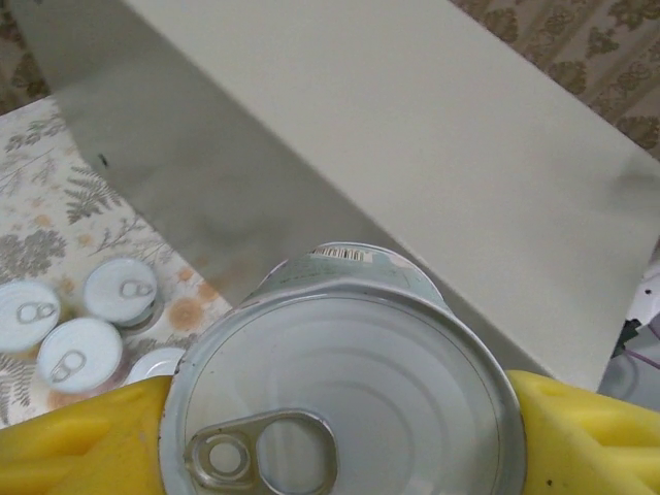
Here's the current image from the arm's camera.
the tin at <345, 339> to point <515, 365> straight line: 16cm
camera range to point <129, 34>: 25cm
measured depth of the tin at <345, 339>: 8cm
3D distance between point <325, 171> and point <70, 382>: 35cm
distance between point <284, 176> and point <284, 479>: 18cm
